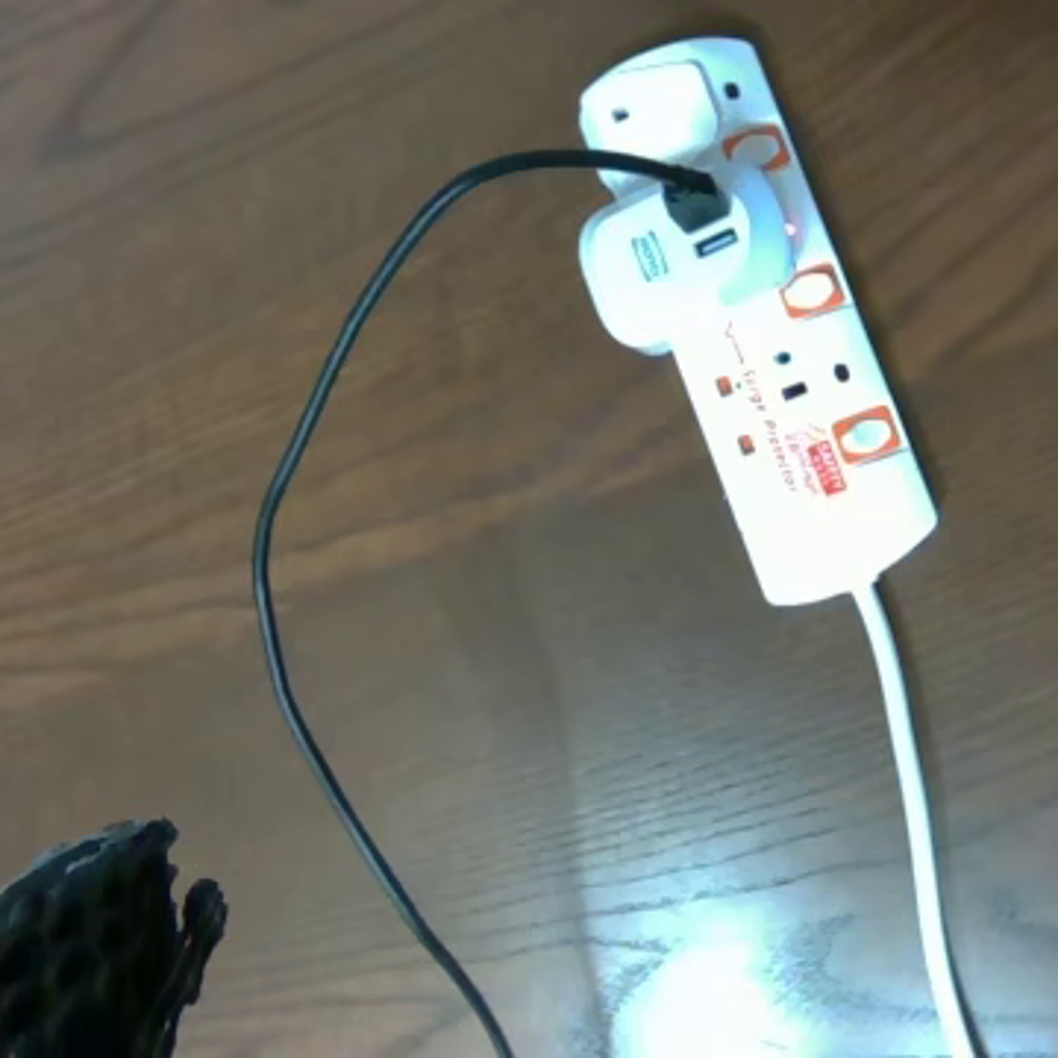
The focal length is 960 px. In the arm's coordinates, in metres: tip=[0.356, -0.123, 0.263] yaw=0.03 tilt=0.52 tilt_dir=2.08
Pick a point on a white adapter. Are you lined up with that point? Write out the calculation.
White adapter: pixel (650, 263)
Where the gripper would land: (799, 639)
Offset right in the image ≈ -0.044 m
Offset up in the image ≈ 0.127 m
Image right, in the arm's axes = (cos(yaw), sin(yaw)) = (cos(0.03), sin(0.03)) = (1.000, 0.030)
Image up, in the arm's axes = (-sin(yaw), cos(yaw)) = (-0.030, 1.000)
Move = offset right × image right + offset up × image up = -0.044 × (1.000, 0.030) + 0.127 × (-0.030, 1.000) = (-0.048, 0.126) m
New position = tip + move = (0.356, -0.123) + (-0.048, 0.126) = (0.308, 0.003) m
Length of the move = √((-0.048)² + 0.126²) = 0.135 m
Lined up (within 0.02 m)? 0.135 ≥ 0.02, so no
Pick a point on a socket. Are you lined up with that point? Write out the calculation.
Socket: pixel (783, 371)
Where the gripper would land: (799, 639)
Offset right in the image ≈ -0.004 m
Offset up in the image ≈ 0.097 m
Image right, in the arm's axes = (cos(yaw), sin(yaw)) = (cos(0.03), sin(0.03)) = (1.000, 0.030)
Image up, in the arm's axes = (-sin(yaw), cos(yaw)) = (-0.030, 1.000)
Move = offset right × image right + offset up × image up = -0.004 × (1.000, 0.030) + 0.097 × (-0.030, 1.000) = (-0.007, 0.097) m
New position = tip + move = (0.356, -0.123) + (-0.007, 0.097) = (0.349, -0.026) m
Length of the move = √((-0.007)² + 0.097²) = 0.097 m
Lined up (within 0.02 m)? 0.097 ≥ 0.02, so no
